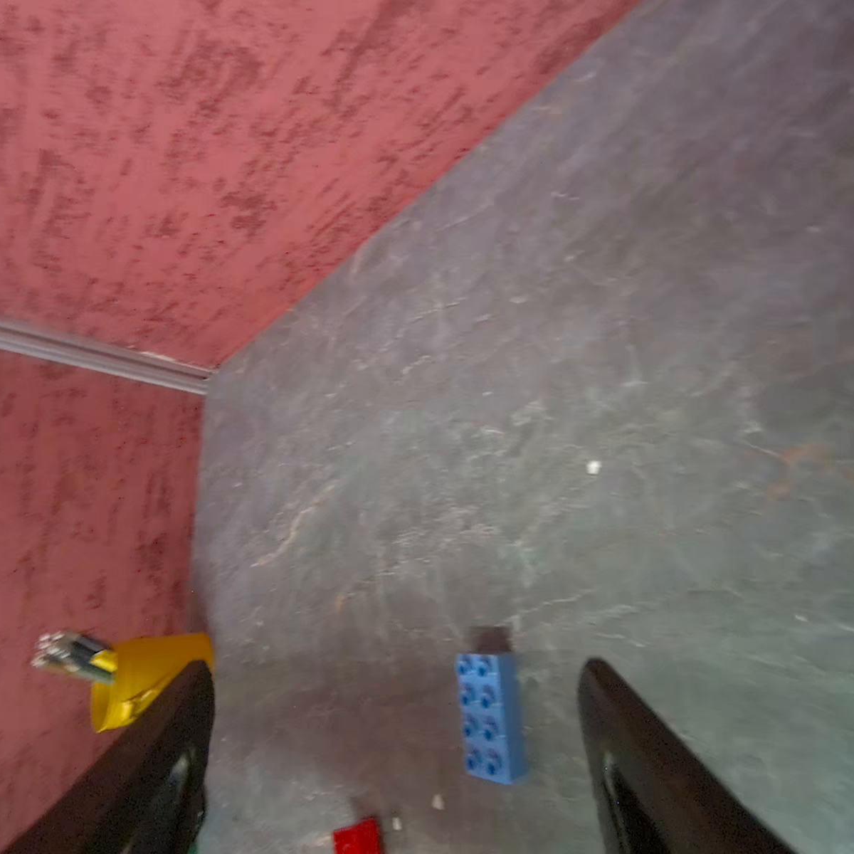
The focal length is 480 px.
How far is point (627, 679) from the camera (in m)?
0.254
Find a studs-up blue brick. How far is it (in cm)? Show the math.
Location: (490, 716)
Edge pixels: (461, 721), (519, 715)
Size in the image = √((519 − 461)² + (721 − 715)²) = 58 px
Physical size ≈ 3.6 cm
Distance from the camera = focal length × physical size ÷ size in the image = 480 × 3.6 ÷ 58 = 29.8 cm
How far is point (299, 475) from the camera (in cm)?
54.2
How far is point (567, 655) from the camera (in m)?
0.280
